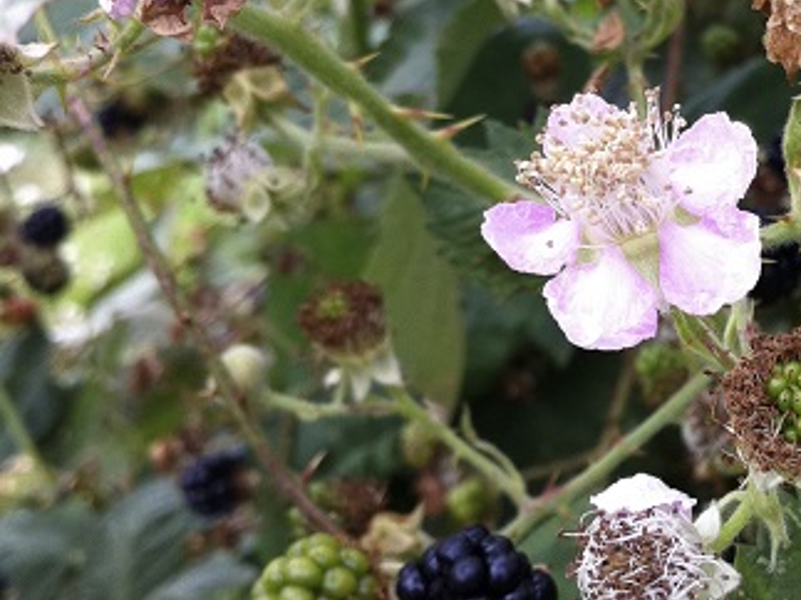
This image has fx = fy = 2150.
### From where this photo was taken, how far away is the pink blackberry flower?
25.1 cm.

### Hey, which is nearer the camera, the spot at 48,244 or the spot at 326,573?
The spot at 326,573.

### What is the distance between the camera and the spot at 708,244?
24.5 cm.

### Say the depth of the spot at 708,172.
24.9 cm.

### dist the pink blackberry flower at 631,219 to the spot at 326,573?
6.9 cm.

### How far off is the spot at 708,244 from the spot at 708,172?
0.9 cm.

